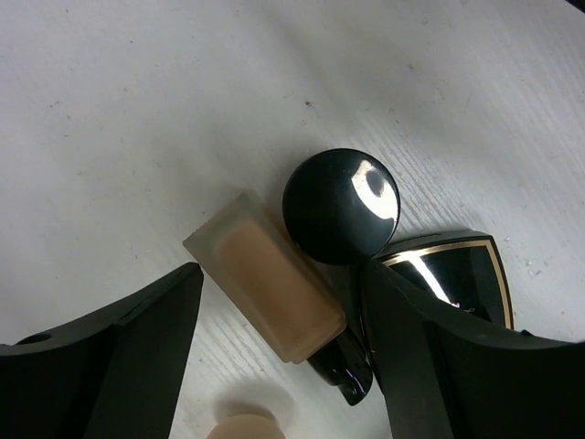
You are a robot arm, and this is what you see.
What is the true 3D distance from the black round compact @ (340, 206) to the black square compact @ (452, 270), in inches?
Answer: about 2.3 in
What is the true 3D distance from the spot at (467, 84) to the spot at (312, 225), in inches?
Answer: about 3.9 in
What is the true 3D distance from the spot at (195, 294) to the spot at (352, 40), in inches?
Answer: about 5.0 in
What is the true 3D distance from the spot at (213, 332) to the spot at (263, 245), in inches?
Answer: about 2.4 in
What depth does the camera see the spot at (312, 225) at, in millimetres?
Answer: about 137 mm
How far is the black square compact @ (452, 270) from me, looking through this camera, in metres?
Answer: about 0.152 m
